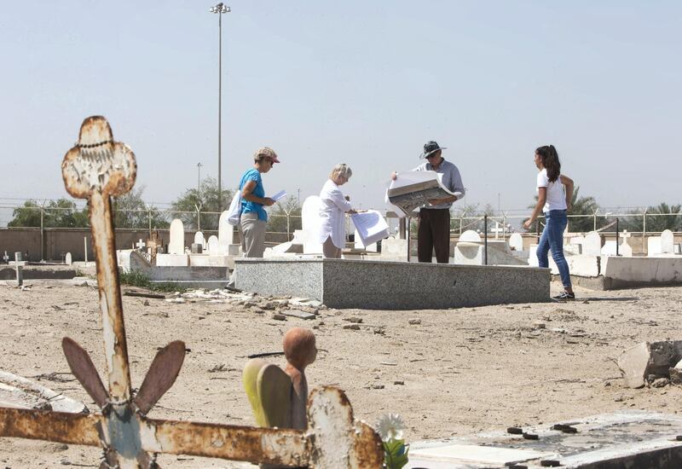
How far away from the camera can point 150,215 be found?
4578 cm

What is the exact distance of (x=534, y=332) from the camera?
9.57 metres

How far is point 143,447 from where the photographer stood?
2002 mm

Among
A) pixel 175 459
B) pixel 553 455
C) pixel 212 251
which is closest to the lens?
pixel 553 455

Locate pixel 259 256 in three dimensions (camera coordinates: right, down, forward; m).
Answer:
(-0.94, 0.25, 11.60)

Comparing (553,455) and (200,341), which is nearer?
(553,455)

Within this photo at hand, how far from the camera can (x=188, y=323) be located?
8.73m

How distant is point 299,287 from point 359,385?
4.26 metres

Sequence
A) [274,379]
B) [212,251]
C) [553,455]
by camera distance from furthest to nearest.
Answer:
1. [212,251]
2. [553,455]
3. [274,379]

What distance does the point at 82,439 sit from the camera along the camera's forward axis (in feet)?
6.84

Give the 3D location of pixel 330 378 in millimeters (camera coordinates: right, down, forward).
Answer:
(-73, 982, 6844)

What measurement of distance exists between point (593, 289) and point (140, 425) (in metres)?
13.9

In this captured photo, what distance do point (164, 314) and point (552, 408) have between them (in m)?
4.10

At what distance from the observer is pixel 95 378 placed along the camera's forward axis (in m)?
2.06

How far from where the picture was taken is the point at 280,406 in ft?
9.16

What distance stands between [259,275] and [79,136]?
9.32m

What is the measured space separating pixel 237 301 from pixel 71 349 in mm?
8364

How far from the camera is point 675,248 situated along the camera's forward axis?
28.2 meters

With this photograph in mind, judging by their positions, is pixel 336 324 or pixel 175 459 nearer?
pixel 175 459

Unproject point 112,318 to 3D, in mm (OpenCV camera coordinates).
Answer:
(-454, 166, 1984)

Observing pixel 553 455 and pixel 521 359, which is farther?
pixel 521 359

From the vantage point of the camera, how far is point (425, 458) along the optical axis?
3623mm

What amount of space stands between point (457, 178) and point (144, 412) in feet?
31.8
